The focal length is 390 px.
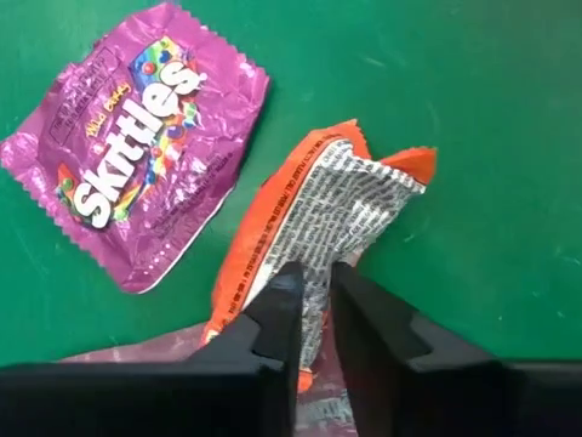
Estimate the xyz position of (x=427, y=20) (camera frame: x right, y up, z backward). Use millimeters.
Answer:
(40, 59, -116)

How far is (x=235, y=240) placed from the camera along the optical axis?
0.112 meters

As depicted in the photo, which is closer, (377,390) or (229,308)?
(377,390)

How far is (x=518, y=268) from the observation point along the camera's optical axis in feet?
0.353

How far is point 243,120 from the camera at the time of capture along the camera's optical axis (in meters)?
0.120

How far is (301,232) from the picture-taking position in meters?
0.102

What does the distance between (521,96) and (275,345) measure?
9.8cm

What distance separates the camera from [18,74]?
0.144m

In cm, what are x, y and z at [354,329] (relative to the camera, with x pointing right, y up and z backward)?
(1.3, -2.3, -8.3)

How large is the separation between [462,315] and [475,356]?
0.174 ft

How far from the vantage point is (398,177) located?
9.7 centimetres

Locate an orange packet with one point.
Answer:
[318, 213]

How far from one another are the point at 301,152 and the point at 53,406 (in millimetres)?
82

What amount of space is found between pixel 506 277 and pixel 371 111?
0.060 meters

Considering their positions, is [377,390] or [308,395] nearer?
[377,390]

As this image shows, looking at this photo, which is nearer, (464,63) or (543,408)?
(543,408)

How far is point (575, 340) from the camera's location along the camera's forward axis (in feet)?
0.341

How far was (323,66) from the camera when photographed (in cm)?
12.2
